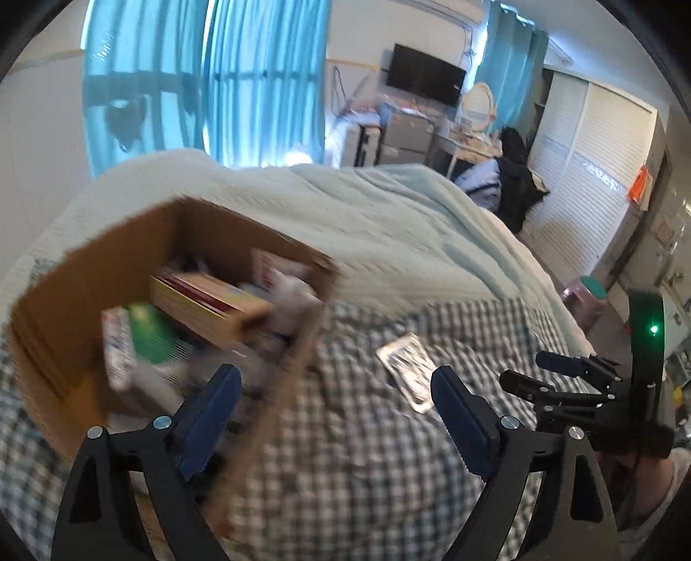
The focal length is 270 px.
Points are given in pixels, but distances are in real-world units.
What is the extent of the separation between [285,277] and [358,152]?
188.1 cm

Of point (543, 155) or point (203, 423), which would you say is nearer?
point (203, 423)

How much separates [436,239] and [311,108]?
1.98m

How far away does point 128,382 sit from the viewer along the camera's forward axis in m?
0.17

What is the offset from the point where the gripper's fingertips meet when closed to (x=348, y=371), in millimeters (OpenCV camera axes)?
(14, 57, 179)

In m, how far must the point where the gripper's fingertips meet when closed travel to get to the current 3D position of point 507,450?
0.09

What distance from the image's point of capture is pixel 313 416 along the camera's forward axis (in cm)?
27.6

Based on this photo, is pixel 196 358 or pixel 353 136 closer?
pixel 196 358

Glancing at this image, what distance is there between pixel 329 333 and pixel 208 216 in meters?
0.21

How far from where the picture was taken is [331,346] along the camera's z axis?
13.23 inches

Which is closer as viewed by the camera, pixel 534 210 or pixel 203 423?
pixel 203 423

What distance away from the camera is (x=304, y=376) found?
0.30 metres

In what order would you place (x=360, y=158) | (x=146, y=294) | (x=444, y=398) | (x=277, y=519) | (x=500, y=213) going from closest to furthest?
1. (x=444, y=398)
2. (x=277, y=519)
3. (x=146, y=294)
4. (x=500, y=213)
5. (x=360, y=158)

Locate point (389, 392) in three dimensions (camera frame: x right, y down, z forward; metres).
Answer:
(0.064, 0.118, 0.305)

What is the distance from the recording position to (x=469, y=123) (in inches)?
75.91

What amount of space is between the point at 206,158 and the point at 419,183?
625mm

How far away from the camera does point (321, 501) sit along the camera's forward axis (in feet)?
0.65

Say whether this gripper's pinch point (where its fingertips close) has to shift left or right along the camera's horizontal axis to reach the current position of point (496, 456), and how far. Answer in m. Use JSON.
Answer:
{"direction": "right", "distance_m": 0.047}

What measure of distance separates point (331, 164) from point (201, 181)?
67.30 inches

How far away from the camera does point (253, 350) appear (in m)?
0.23

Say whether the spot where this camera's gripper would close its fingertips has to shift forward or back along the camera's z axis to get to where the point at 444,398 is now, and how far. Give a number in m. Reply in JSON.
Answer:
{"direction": "back", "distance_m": 0.034}

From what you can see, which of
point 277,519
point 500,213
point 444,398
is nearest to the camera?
point 444,398

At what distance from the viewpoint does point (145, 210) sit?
23.2 cm

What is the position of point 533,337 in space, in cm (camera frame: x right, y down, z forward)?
(34.0, 7.3, 36.5)

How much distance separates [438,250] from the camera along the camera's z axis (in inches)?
20.76

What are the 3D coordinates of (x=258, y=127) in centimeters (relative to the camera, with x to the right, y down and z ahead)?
(-66.6, -143.8, 188.6)

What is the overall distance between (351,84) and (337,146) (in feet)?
2.03
